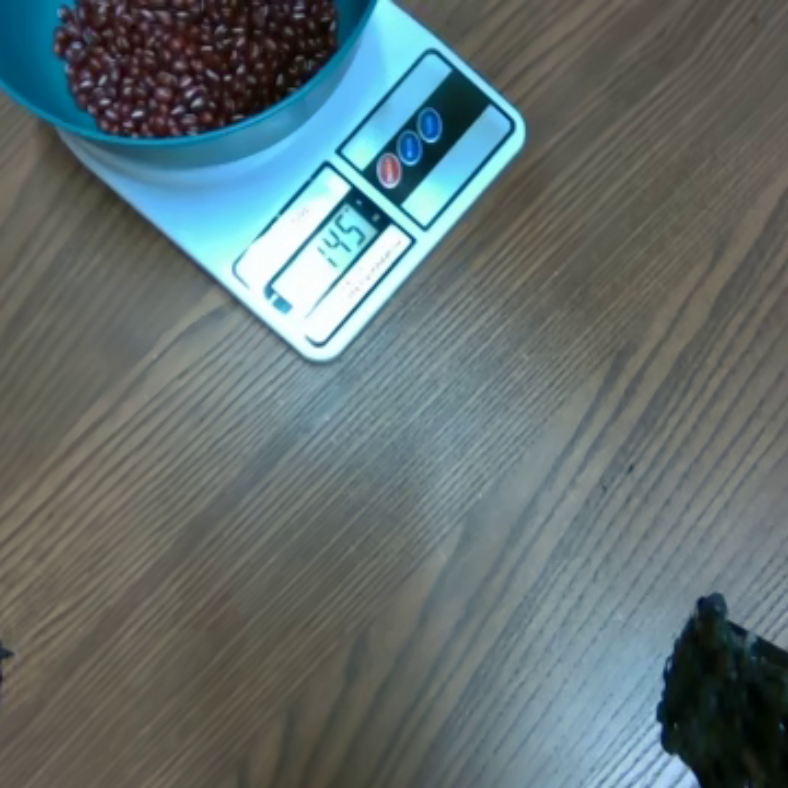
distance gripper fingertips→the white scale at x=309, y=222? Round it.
about 25 cm
